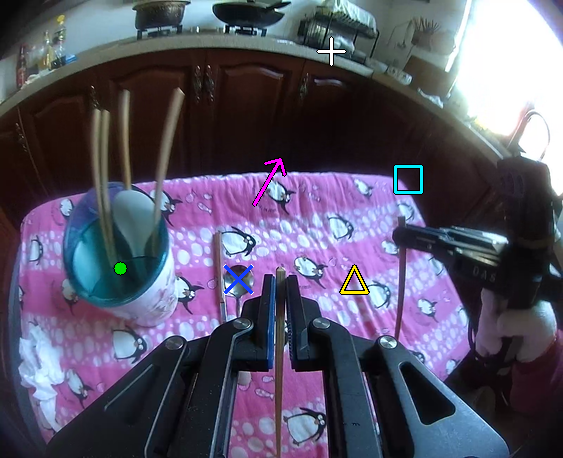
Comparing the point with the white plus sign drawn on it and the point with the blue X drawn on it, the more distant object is the point with the white plus sign drawn on it.
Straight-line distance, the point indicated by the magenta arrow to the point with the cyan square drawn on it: 25.1 inches.
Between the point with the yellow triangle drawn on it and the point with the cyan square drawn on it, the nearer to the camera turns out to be the point with the yellow triangle drawn on it.
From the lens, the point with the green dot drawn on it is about 7.7 inches away.
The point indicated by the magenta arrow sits 42.4 inches from the camera.
